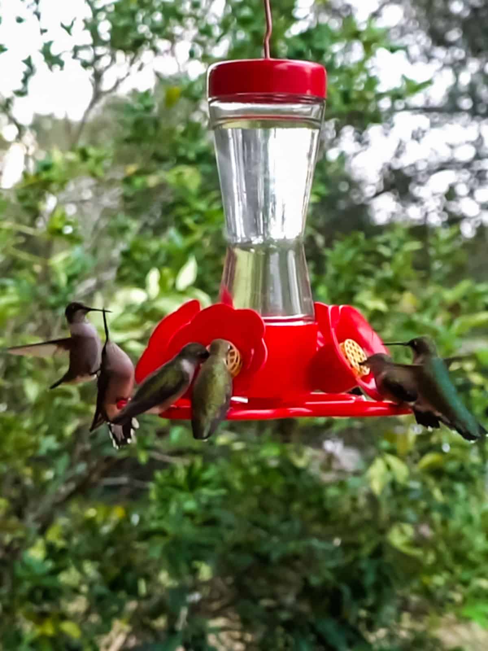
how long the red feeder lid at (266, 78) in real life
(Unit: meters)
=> Looks like 0.069 meters.
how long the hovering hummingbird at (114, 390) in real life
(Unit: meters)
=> Looks like 0.081 meters.
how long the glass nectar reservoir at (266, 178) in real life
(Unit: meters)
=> Looks like 0.178 meters.
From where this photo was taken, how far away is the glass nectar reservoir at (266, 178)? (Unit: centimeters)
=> 97.6 centimeters from the camera.
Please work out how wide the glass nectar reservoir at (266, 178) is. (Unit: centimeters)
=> Approximately 6.2 centimeters.
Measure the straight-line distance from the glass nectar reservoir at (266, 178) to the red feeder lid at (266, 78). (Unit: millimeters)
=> Estimated: 216 millimeters.
